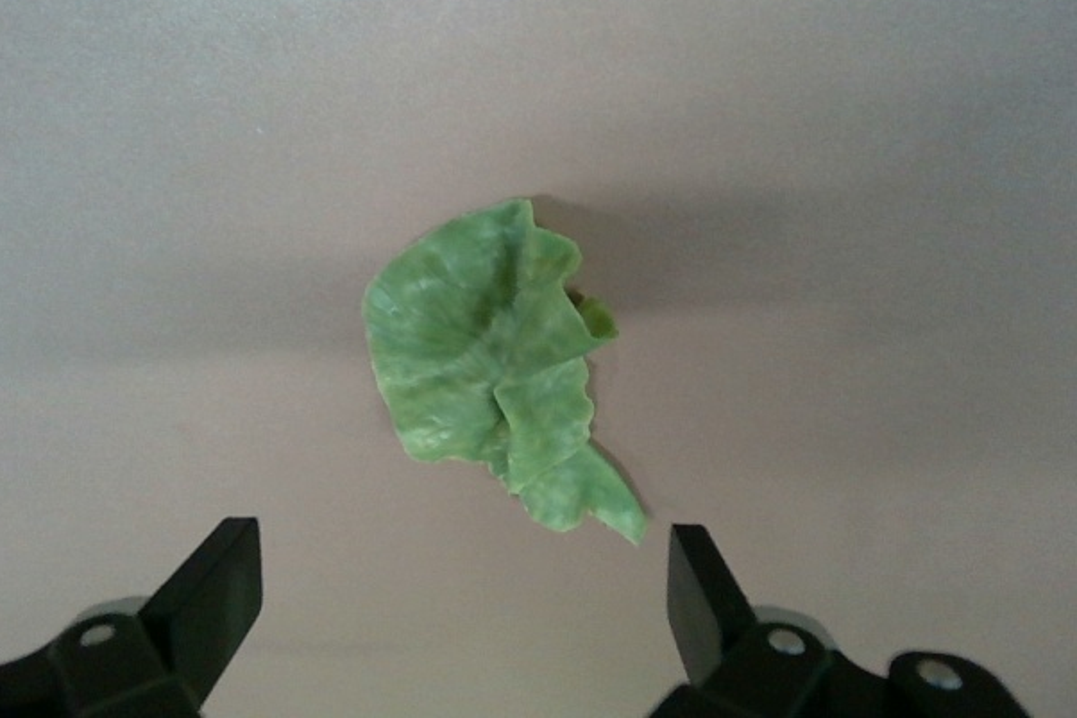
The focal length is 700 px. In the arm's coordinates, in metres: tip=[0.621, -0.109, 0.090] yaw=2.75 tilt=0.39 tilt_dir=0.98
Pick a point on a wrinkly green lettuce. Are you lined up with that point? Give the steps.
Wrinkly green lettuce: pixel (478, 333)
Going straight down, the gripper lands at: (501, 354)
Error right in the image ≈ -0.008 m
Error up in the image ≈ 0.008 m
Image right, in the arm's axes = (cos(yaw), sin(yaw)) = (cos(2.75), sin(2.75)) = (-0.924, 0.382)
Image up, in the arm's axes = (-sin(yaw), cos(yaw)) = (-0.382, -0.924)
Move = error right × image right + error up × image up = -0.008 × (-0.924, 0.382) + 0.008 × (-0.382, -0.924) = (0.004, -0.010) m
Target = tip + move = (0.621, -0.109) + (0.004, -0.010) = (0.625, -0.119) m
Distance to move = √(0.004² + (-0.010)²) = 0.011 m
Lined up (within 0.02 m)? 0.011 < 0.02, so yes
